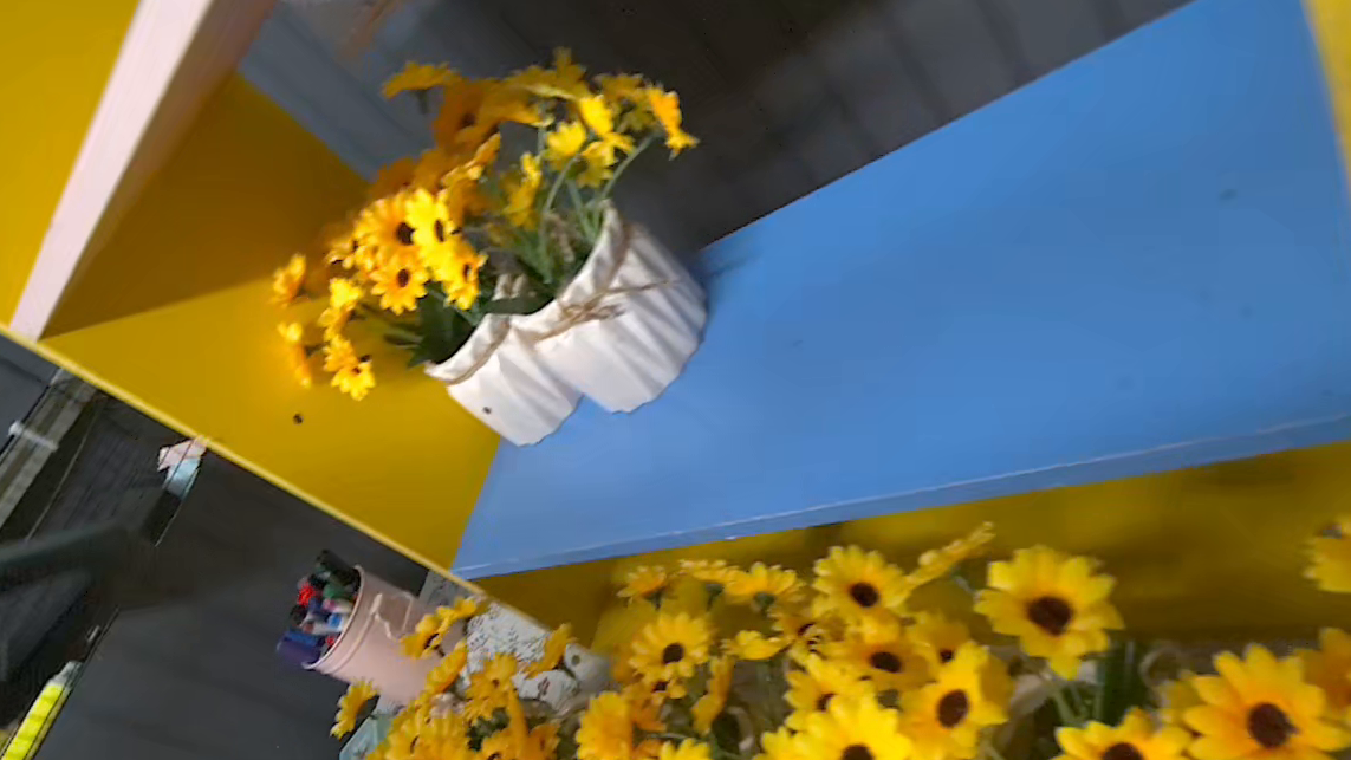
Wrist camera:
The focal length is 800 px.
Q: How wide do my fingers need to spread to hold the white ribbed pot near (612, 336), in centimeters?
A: 7.8 centimeters
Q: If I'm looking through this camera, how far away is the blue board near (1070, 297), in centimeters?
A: 29.9 centimeters
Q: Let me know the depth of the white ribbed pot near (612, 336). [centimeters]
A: 43.8 centimeters
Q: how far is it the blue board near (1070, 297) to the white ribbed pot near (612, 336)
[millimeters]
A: 233 millimeters
